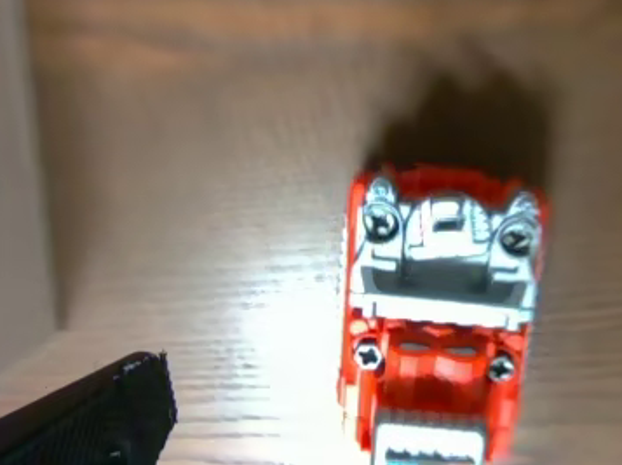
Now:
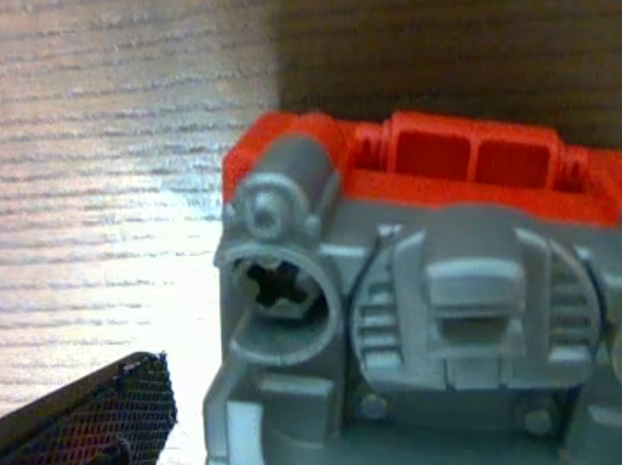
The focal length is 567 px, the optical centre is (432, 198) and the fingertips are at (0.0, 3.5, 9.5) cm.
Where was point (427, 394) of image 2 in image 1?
[432, 263]
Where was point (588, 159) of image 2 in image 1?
[494, 183]
